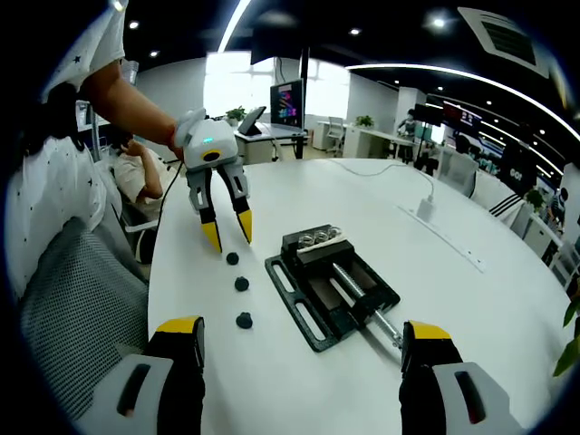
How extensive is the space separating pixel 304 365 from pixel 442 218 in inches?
20.62

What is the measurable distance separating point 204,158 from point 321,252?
0.637 ft

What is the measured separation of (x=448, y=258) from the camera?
298mm

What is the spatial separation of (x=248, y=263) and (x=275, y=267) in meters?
0.04

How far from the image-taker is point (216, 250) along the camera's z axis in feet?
0.94

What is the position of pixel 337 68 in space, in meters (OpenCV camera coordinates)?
(1.009, -4.139, 3.563)

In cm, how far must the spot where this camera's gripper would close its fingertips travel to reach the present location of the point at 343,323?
7.5

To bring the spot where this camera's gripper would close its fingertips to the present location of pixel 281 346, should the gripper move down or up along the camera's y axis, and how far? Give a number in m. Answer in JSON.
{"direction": "down", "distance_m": 0.060}

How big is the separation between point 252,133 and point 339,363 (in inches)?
32.23

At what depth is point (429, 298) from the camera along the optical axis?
0.22 m

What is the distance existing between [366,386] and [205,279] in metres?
0.24

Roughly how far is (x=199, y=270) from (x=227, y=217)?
5.85 inches

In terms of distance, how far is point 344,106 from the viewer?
164.98 inches

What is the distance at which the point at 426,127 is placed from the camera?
2.34 m

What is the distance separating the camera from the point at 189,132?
7.69 inches

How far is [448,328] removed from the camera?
0.18 metres

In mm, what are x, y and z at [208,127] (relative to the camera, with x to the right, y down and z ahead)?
(-115, -132, 203)

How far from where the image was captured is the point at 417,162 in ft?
9.79

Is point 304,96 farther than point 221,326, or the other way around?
point 304,96

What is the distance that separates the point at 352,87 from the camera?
3.95 m

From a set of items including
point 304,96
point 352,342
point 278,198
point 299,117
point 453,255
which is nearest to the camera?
point 352,342

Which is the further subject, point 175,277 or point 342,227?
point 342,227

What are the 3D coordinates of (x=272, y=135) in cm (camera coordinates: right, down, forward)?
(-10.3, -37.4, 69.3)

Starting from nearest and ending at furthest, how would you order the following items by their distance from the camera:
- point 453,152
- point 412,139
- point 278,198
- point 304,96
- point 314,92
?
1. point 278,198
2. point 304,96
3. point 453,152
4. point 412,139
5. point 314,92

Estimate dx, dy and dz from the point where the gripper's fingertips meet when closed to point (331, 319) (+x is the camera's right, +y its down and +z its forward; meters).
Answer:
(0.030, 0.031, 0.056)

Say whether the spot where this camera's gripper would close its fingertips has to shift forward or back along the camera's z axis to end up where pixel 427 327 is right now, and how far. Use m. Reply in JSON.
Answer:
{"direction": "back", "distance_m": 0.038}
